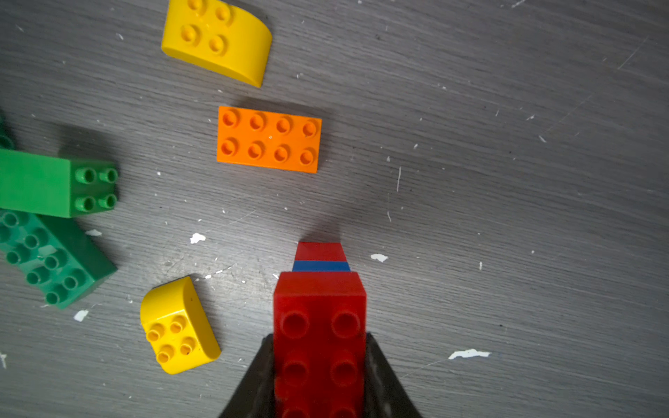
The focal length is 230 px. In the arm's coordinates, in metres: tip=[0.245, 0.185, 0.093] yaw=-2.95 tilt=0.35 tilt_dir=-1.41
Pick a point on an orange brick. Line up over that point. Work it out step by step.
Orange brick: pixel (269, 139)
Where the gripper would land: (323, 344)
Error right in the picture ~ -0.033 m
Error up in the picture ~ 0.085 m
Picture right, in the arm's axes = (cos(yaw), sin(yaw)) = (cos(-2.95), sin(-2.95)) = (-0.982, -0.190)
Picture up, in the arm's axes = (-sin(yaw), cos(yaw)) = (0.190, -0.982)
Move = error right * picture right + error up * picture up = -0.033 * (-0.982, -0.190) + 0.085 * (0.190, -0.982) = (0.049, -0.077) m
Goal = tip + move = (0.245, 0.185) + (0.049, -0.077) = (0.294, 0.108) m
Distance to move = sqrt(0.049**2 + (-0.077)**2) = 0.091 m
Lined up before moving (within 0.02 m)? 0.091 >= 0.02, so no
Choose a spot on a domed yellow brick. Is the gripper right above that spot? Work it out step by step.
Domed yellow brick: pixel (216, 40)
Where the gripper would land: (323, 344)
Error right in the picture ~ -0.061 m
Error up in the picture ~ 0.135 m
Picture right, in the arm's axes = (cos(yaw), sin(yaw)) = (cos(-2.95), sin(-2.95)) = (-0.982, -0.190)
Picture up, in the arm's axes = (-sin(yaw), cos(yaw)) = (0.190, -0.982)
Move = error right * picture right + error up * picture up = -0.061 * (-0.982, -0.190) + 0.135 * (0.190, -0.982) = (0.086, -0.121) m
Goal = tip + move = (0.245, 0.185) + (0.086, -0.121) = (0.331, 0.064) m
Distance to move = sqrt(0.086**2 + (-0.121)**2) = 0.148 m
Lined up (within 0.02 m)? 0.148 >= 0.02, so no
